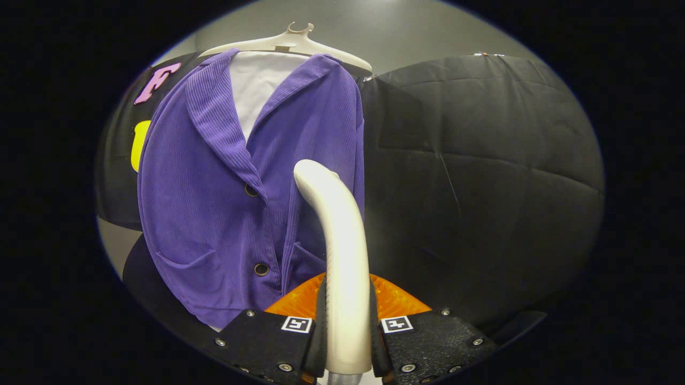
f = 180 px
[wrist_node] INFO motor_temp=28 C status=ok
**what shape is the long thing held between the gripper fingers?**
curved tube with a rounded tip

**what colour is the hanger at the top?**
The hanger is off-white.

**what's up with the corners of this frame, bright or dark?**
dark, black vignette

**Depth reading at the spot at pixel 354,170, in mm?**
257 mm

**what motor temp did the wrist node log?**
It logged a motor temp of 28 C.

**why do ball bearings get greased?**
Grease cuts friction and wear between the balls and races, and helps keep out dirt and moisture.

